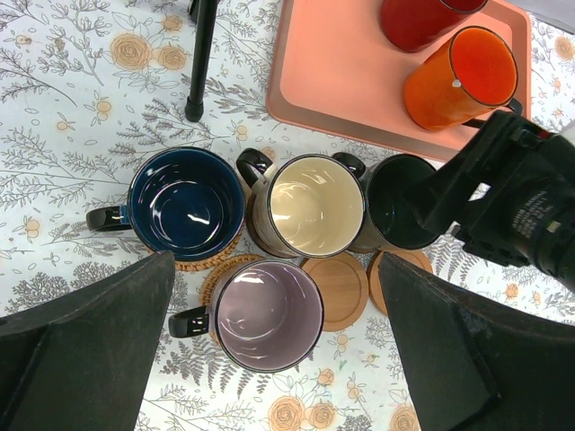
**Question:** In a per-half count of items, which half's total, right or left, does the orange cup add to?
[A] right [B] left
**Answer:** [A]

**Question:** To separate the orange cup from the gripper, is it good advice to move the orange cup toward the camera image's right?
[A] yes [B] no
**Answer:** [A]

